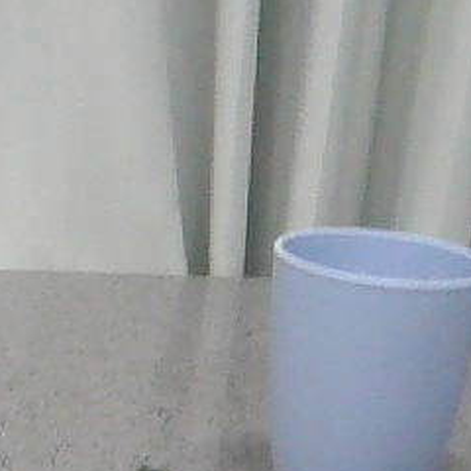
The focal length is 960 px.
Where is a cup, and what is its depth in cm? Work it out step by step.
Position in the image: (375, 305)
Edge pixels: (272, 377), (459, 395)
Apparent size = √((459 − 272)² + (395 − 377)²) = 188 px
Physical size ≈ 6.7 cm
Depth = focal length × physical size / apparent size = 960 × 6.7 / 188 = 34.2 cm
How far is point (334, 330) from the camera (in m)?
0.333
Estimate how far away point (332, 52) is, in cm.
66.2
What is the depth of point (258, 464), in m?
0.427
